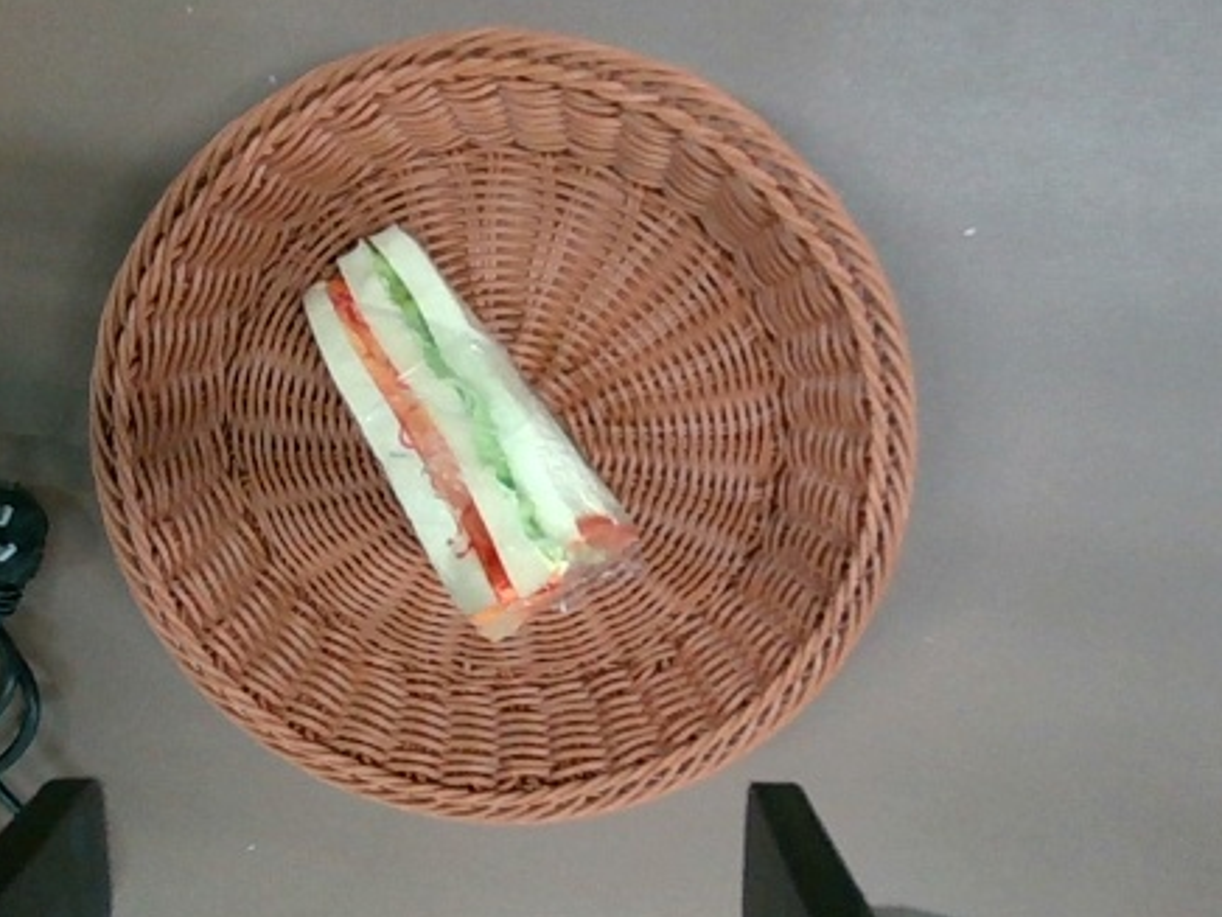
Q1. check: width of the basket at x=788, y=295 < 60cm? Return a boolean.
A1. true

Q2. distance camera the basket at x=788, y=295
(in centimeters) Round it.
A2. It's 39cm away.

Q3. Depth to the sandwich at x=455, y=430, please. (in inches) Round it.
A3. About 13in.

